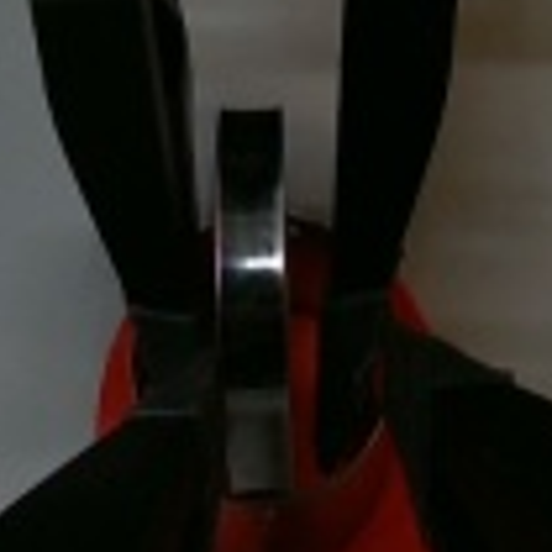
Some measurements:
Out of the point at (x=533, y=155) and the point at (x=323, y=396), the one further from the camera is the point at (x=533, y=155).
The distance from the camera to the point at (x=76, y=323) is 23.9 cm.
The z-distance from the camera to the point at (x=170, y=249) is 16.3 cm.
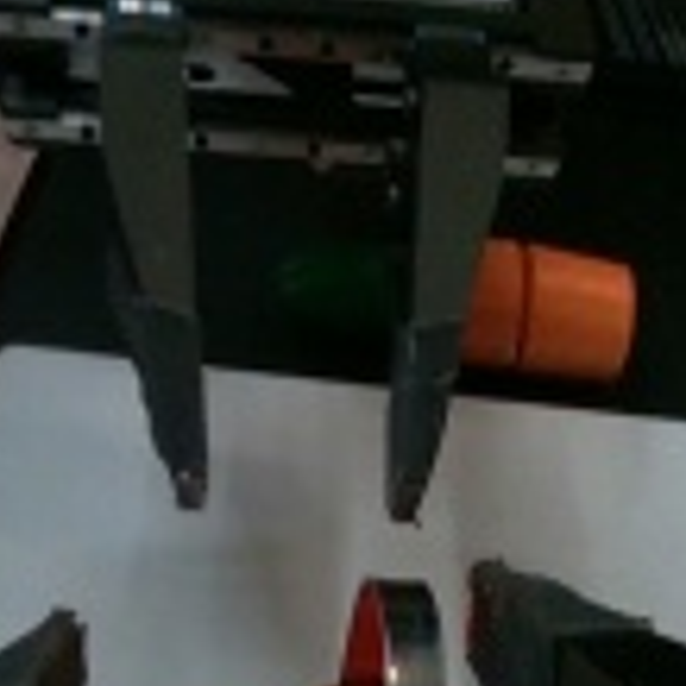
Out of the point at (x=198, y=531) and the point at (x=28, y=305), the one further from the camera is the point at (x=28, y=305).
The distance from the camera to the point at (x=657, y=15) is 61.8 cm.
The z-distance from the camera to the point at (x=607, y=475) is 35.7 cm.
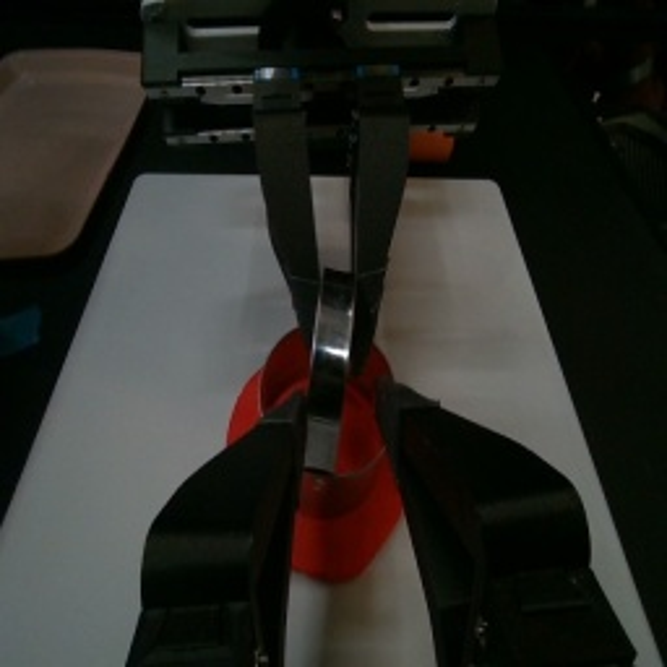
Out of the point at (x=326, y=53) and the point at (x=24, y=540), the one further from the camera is the point at (x=24, y=540).
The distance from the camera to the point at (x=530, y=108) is 36.9 cm.
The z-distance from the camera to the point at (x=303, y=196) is 15.4 cm.
